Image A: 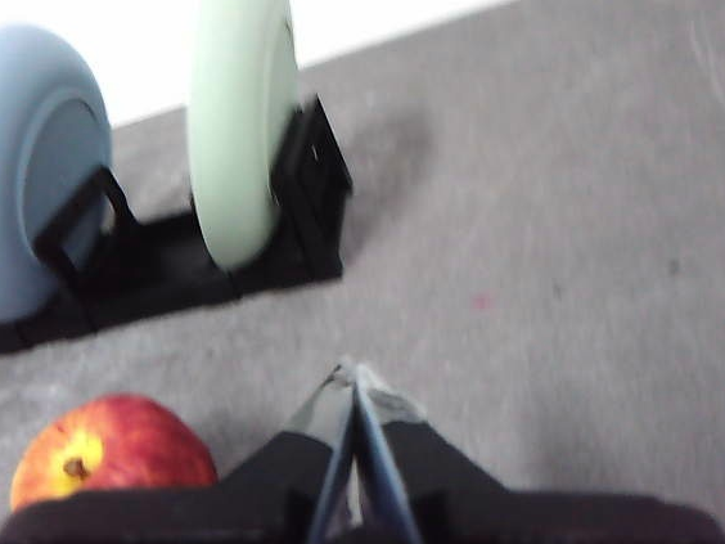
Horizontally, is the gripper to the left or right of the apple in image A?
Right
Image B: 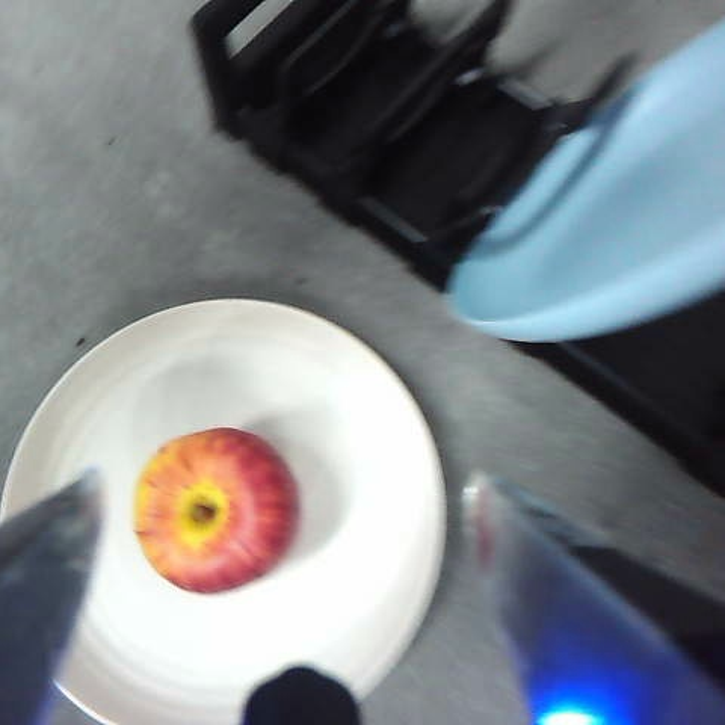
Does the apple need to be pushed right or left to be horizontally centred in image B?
Right
